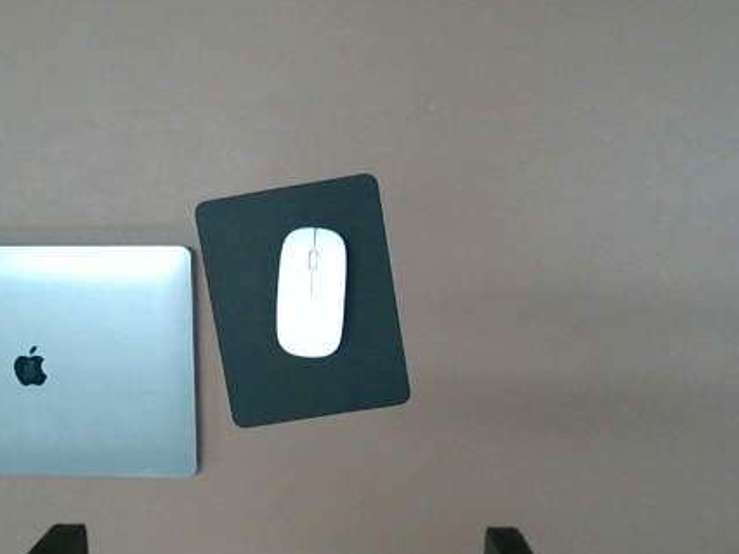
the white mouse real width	2.3 inches
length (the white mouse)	4.5 inches
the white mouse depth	22.9 inches
